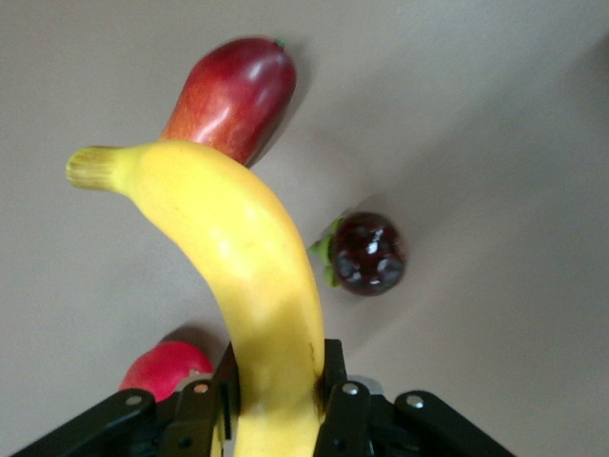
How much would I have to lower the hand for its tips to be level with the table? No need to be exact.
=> The tips are 0.15 metres up.
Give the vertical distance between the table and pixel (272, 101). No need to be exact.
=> It's 0.04 metres up.
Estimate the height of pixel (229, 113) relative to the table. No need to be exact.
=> It's 0.05 metres up.
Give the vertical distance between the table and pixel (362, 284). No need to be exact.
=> Its height is 0.05 metres.
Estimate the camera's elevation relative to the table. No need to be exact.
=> The camera is at 0.30 metres.
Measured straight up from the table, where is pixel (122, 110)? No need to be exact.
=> Its height is 0.00 metres.
